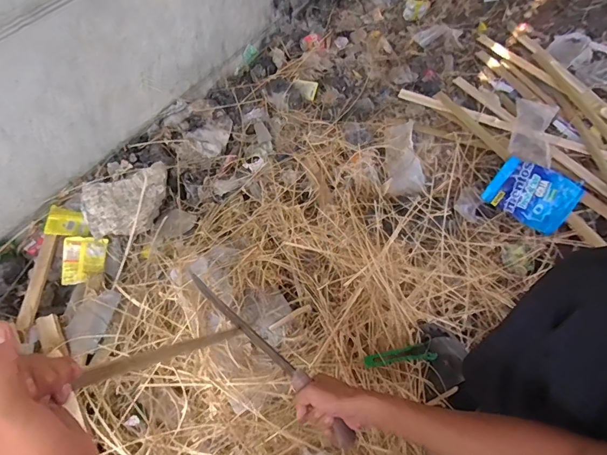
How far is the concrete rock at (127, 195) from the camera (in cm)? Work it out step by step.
Edges: (81, 210), (166, 183)
True span ≈ 23.6 cm
Span in pixels = √((166 − 81)² + (210 − 183)²) = 89 px
Focal length ≈ 400 px
Depth = focal length × true span / span in pixels = 400 × 23.6 / 89 = 106.1 cm
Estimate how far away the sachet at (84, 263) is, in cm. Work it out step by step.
Edges: (76, 236), (76, 284)
True span ≈ 12.3 cm
Span in pixels = 284 − 236 = 48 px
Depth = focal length × true span / span in pixels = 400 × 12.3 / 48 = 102.5 cm
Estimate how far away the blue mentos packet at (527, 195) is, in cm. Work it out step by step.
Edges: (496, 174), (569, 214)
True span ≈ 21.1 cm
Span in pixels = √((569 − 496)² + (214 − 174)²) = 83 px
Depth = focal length × true span / span in pixels = 400 × 21.1 / 83 = 101.7 cm
